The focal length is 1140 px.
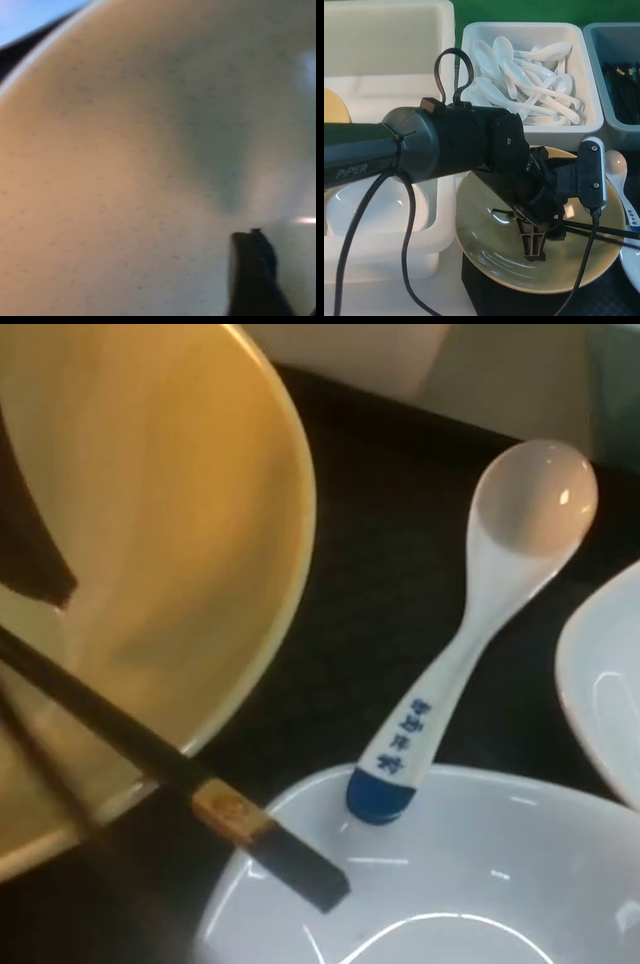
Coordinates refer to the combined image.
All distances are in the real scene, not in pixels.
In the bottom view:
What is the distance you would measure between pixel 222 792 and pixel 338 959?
0.275ft

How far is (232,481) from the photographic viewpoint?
1.043 ft

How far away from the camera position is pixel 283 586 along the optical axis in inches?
10.76

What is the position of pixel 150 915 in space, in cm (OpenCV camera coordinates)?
(-4.5, 7.3, 31.2)

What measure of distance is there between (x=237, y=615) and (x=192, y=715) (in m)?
0.036

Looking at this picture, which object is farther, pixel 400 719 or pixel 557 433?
pixel 557 433

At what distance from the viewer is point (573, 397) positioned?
0.423 metres

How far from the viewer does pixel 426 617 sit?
0.372 metres

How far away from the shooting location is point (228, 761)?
0.342 m

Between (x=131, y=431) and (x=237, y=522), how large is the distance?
6.1cm

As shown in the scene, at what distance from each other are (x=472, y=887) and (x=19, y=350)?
0.207 meters

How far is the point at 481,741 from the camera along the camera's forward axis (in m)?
0.342

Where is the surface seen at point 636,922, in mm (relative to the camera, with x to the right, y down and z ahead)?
(80, 70, 279)

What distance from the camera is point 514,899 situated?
0.973 feet

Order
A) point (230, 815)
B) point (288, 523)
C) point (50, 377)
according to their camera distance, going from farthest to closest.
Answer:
1. point (50, 377)
2. point (288, 523)
3. point (230, 815)

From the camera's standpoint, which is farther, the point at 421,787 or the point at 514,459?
the point at 514,459

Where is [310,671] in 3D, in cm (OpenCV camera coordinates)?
(-0.3, 0.9, 36.1)

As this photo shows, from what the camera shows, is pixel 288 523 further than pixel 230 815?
Yes

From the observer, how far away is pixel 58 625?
35.9cm

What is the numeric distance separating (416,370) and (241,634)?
0.173 meters

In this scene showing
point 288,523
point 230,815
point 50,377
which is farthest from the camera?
point 50,377

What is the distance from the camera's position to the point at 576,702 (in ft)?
1.041

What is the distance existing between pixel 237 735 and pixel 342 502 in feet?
0.332
